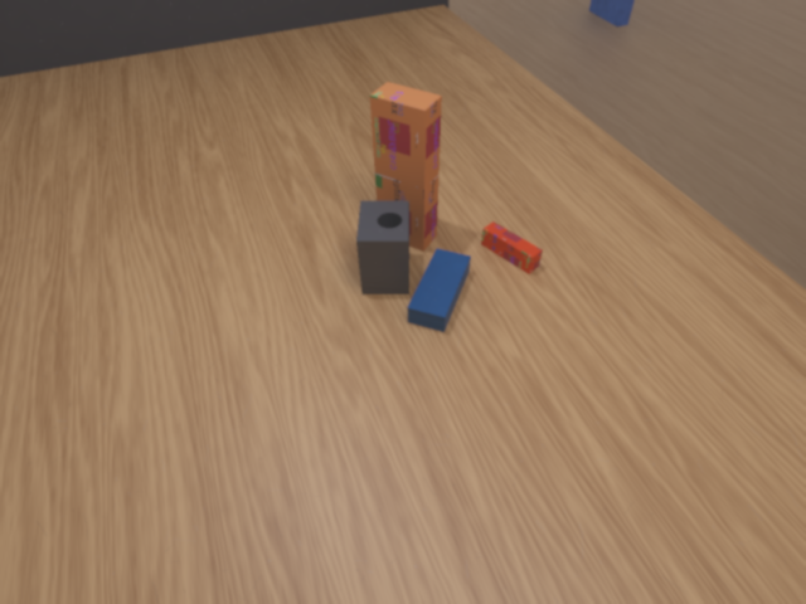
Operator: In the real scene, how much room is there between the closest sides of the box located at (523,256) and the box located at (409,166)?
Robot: 5.1 centimeters
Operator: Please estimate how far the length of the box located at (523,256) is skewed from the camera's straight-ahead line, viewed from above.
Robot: 42°
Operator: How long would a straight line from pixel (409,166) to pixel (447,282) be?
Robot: 12.0 centimeters
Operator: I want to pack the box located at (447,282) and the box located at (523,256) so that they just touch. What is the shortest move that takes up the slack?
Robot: 4.1 centimeters
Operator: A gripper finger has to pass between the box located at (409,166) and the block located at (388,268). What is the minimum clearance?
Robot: 1.0 centimeters
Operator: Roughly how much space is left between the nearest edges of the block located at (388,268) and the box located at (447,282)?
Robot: 1.1 centimeters
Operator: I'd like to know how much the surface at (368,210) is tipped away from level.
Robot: 0°
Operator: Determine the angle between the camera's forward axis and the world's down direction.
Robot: 43°
